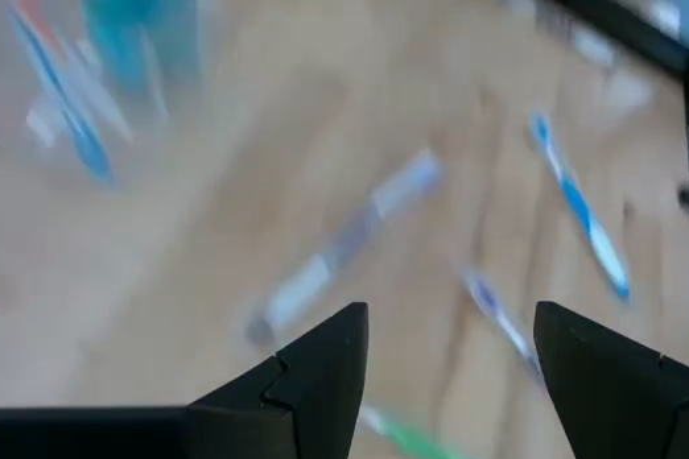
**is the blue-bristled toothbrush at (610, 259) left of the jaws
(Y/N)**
N

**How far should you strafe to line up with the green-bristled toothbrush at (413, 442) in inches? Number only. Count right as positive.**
-0.3

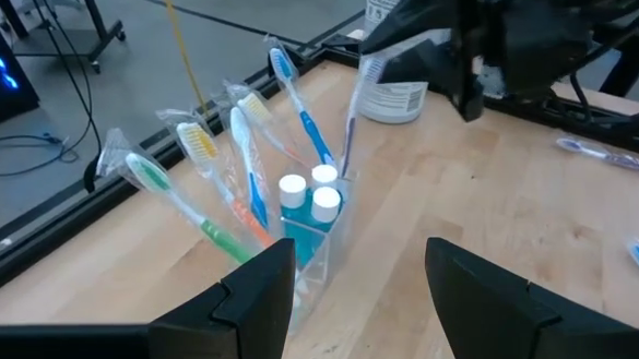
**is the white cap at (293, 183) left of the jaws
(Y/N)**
Y

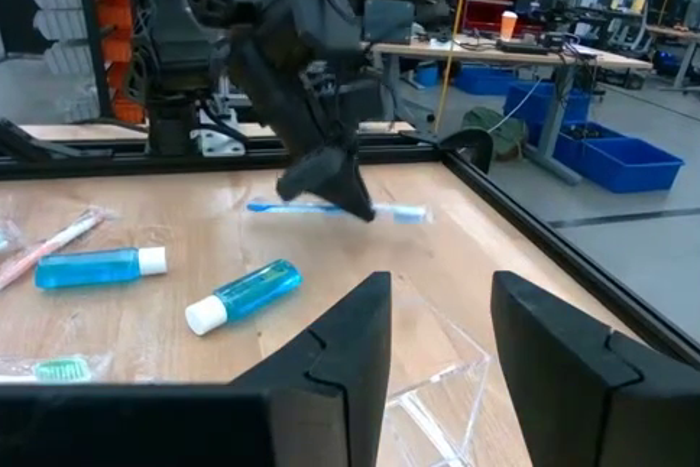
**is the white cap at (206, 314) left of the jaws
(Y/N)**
Y

